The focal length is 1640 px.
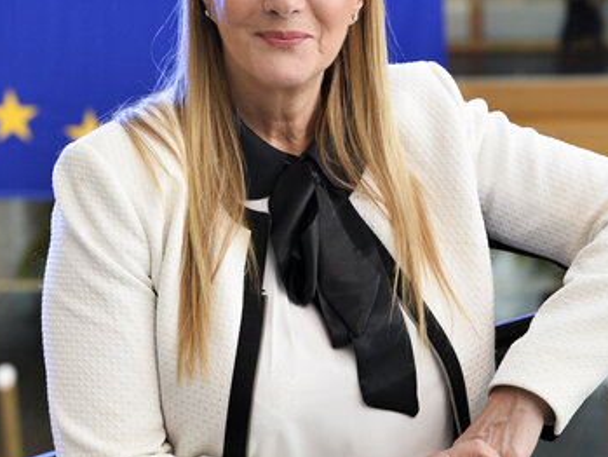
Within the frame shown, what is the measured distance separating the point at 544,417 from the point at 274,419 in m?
0.29

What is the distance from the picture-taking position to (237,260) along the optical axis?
171 cm

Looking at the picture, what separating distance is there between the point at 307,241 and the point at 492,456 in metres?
0.29

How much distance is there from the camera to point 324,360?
5.64ft

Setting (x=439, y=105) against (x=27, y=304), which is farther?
(x=27, y=304)

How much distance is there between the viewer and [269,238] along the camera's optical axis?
5.69ft

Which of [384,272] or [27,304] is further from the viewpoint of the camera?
[27,304]

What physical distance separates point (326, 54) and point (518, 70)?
37.7 feet

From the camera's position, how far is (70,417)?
1.66m

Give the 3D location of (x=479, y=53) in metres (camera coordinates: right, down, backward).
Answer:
(1.40, -1.40, -13.05)

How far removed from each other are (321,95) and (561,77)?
11316 mm

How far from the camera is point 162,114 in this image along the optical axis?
174 cm

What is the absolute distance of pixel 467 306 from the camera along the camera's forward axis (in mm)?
1810

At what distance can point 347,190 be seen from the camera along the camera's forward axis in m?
1.80

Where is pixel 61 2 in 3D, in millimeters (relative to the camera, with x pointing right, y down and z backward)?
(-988, -922, -6747)

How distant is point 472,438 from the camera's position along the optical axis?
1703 millimetres

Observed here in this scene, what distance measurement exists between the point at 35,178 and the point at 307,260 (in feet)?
17.7

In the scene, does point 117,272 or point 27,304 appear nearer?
point 117,272

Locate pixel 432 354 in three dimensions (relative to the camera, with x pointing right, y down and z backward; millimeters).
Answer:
(140, 137, -1784)

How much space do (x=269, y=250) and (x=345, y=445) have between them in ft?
0.73

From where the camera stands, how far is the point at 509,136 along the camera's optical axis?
1905mm
